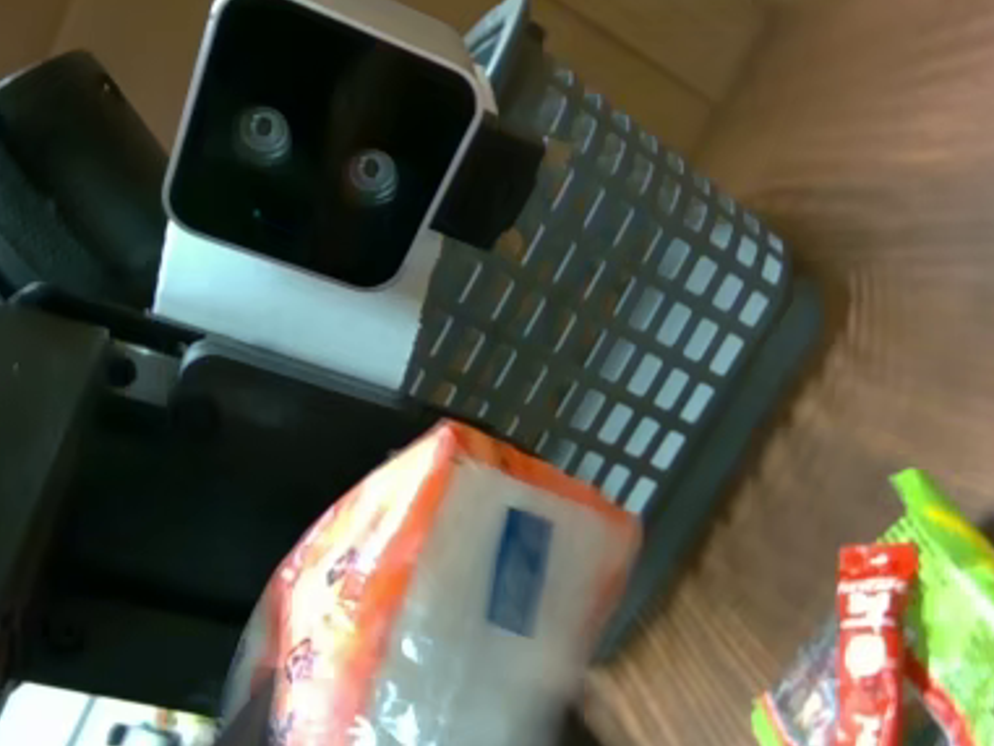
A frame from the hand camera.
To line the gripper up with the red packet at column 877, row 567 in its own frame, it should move 21.0 centimeters to the right and 15.8 centimeters down.
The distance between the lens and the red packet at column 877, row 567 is 38.0 centimeters.
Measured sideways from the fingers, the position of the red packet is 21.0 centimeters to the right.
